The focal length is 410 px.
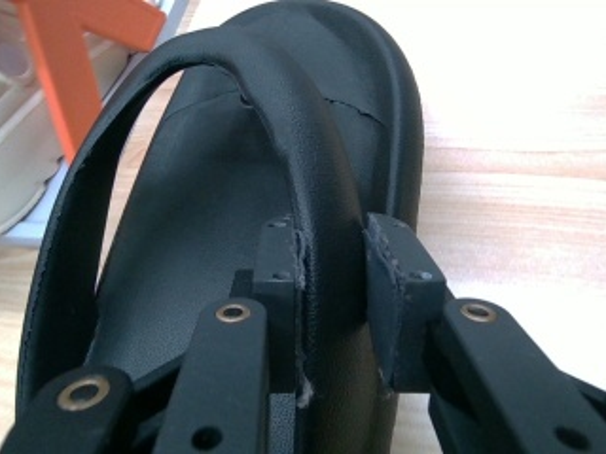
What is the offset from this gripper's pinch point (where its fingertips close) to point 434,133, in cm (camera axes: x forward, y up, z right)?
(9.3, 5.3, 5.8)

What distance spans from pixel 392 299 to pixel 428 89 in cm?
17.5

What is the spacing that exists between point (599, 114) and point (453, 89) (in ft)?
0.218

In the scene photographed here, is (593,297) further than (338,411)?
Yes

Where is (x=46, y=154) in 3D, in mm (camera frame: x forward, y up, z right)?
(229, 41, -145)

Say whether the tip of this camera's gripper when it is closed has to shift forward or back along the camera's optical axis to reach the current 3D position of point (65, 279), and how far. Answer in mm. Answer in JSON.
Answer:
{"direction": "forward", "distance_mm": 55}

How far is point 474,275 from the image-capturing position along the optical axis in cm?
17.0

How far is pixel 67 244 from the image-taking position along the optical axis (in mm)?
168

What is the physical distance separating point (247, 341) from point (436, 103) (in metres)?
0.189

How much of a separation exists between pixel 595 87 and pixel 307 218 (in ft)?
0.616

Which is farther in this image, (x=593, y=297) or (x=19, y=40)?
(x=19, y=40)

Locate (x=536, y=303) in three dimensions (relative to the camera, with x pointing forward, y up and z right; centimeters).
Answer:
(16.0, -3.0, 9.1)

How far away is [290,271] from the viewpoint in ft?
0.252

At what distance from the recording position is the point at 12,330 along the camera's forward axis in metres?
0.210

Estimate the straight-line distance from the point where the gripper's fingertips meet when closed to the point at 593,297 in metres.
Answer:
0.113

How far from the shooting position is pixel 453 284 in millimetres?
170

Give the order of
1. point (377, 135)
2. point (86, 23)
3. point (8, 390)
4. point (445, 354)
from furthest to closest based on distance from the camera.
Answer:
point (86, 23) > point (8, 390) > point (377, 135) > point (445, 354)

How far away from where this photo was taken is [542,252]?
0.550 ft

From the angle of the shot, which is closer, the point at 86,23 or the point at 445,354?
the point at 445,354

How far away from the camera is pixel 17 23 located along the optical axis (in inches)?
8.17

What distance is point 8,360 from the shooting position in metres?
0.202

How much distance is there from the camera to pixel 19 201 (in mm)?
219

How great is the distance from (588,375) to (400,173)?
0.099 metres

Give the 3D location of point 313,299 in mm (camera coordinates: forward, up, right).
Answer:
(84, -15, 2)

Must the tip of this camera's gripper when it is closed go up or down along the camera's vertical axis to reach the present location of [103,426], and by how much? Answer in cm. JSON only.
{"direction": "down", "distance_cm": 1.8}

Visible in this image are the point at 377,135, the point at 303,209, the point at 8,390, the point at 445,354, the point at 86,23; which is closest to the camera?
the point at 445,354

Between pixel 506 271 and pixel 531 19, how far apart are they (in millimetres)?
150
